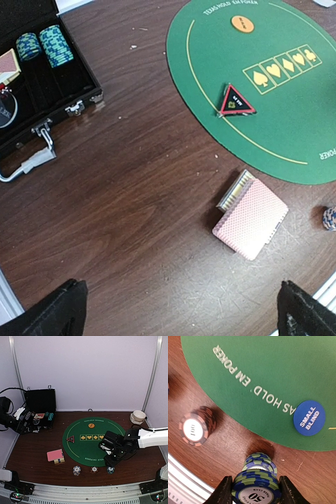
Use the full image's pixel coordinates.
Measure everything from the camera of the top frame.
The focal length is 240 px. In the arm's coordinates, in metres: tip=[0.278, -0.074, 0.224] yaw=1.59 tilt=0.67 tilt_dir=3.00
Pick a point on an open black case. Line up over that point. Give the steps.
Open black case: pixel (31, 140)
Going straight down, the gripper lands at: (159, 253)
Gap right in the picture ≈ -0.197 m
Gap up in the picture ≈ 0.151 m
Picture right, in the arm's axes = (cos(yaw), sin(yaw)) = (cos(1.59), sin(1.59)) = (-0.019, 1.000)
Picture up, in the arm's axes = (-sin(yaw), cos(yaw)) = (-1.000, -0.019)
Move = gap right × picture right + gap up × picture up = -0.197 × (-0.019, 1.000) + 0.151 × (-1.000, -0.019) = (-0.147, -0.200) m
Target = tip + move = (0.278, -0.074) + (-0.147, -0.200) = (0.131, -0.274) m
Distance to move = √((-0.147)² + (-0.200)²) = 0.248 m
Already lined up (within 0.02 m)? 0.248 ≥ 0.02, so no
